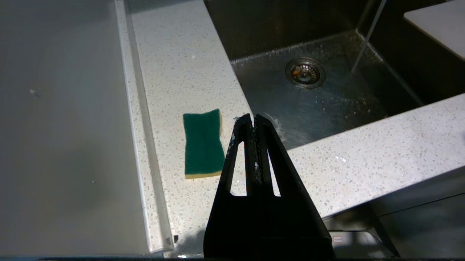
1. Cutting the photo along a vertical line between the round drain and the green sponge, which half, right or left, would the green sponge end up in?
Left.
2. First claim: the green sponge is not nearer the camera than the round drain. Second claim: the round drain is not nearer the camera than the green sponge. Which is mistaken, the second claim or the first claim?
The first claim.
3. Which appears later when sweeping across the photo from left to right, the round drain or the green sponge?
The round drain.
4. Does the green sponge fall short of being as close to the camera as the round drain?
No.
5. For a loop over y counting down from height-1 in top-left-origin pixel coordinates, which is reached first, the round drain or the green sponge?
The green sponge.
